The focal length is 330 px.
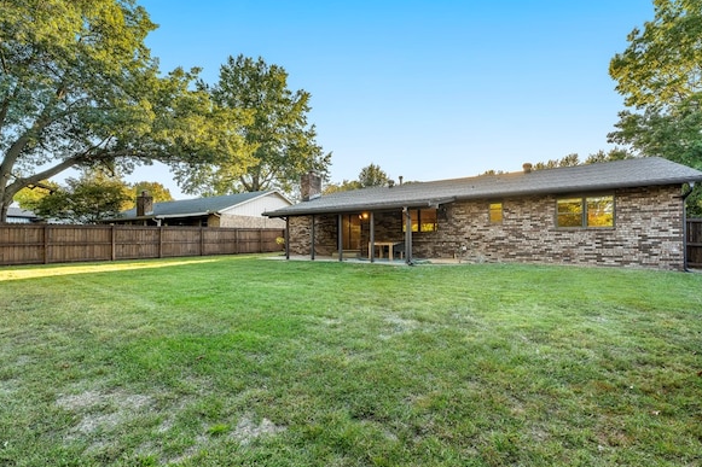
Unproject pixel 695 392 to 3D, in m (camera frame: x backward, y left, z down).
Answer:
(-2.34, -2.64, 1.22)

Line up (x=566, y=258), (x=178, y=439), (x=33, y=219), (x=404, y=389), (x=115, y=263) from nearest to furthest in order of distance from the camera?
1. (x=178, y=439)
2. (x=404, y=389)
3. (x=566, y=258)
4. (x=115, y=263)
5. (x=33, y=219)

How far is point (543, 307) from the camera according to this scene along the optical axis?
16.4 feet

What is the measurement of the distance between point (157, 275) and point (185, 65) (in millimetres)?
12644

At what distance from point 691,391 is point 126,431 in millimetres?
4086

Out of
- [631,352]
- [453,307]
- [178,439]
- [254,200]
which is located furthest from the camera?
[254,200]

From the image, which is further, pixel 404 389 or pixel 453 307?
pixel 453 307

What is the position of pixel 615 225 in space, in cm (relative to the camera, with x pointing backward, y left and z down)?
(-986, -834, -26)

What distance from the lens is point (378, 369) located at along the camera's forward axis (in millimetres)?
2908

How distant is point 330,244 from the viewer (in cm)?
1640

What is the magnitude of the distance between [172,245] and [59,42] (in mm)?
9288

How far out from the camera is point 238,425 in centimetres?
217

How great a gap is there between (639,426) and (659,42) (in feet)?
72.9

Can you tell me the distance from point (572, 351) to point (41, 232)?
59.2 ft

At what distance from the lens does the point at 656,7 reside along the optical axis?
15.7 metres

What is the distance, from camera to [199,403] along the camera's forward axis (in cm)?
245

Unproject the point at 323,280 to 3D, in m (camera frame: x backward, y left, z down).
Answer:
(-8.15, 0.67, 1.19)

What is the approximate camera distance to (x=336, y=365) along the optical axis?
3044 millimetres

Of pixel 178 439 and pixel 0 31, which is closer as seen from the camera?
pixel 178 439

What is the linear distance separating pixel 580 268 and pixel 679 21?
49.1 feet

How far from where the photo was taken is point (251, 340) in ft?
12.2

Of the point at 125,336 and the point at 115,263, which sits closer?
the point at 125,336

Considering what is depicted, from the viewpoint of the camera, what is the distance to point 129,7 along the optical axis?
53.2ft
